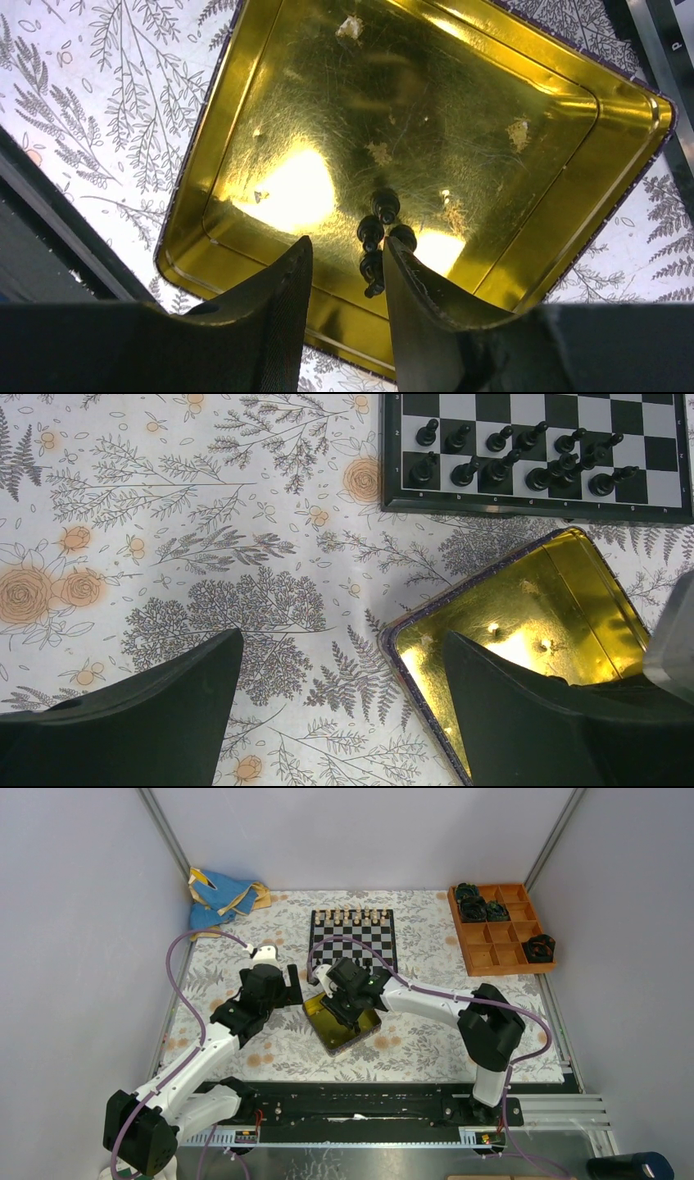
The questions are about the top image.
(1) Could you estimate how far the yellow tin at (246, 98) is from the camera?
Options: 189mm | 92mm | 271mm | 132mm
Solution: 189mm
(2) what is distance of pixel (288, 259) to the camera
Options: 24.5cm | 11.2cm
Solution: 11.2cm
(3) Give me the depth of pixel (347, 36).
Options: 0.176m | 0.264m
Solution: 0.176m
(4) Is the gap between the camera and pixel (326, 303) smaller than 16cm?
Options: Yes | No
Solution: No
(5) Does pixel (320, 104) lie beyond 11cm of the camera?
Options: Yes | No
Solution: Yes
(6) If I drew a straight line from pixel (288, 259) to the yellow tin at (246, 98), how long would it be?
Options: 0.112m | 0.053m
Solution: 0.112m
